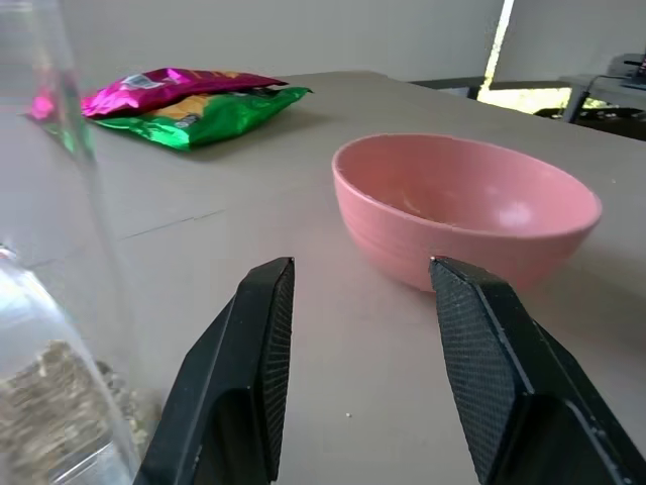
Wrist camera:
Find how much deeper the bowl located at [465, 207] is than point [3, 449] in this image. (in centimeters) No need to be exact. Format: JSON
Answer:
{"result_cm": 13}
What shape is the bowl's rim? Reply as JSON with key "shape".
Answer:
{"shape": "round"}
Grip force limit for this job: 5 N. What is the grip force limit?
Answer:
5 N
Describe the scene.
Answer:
A pink bowl sits on a grey tabletop in front of two black gripper fingers. Two shiny packets, one magenta and one green, lie further back on the left. A clear container with something brownish and flaky inside is partly visible at the left edge.
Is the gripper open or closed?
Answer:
It's open.
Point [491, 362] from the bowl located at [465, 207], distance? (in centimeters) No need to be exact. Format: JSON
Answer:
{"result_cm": 20}
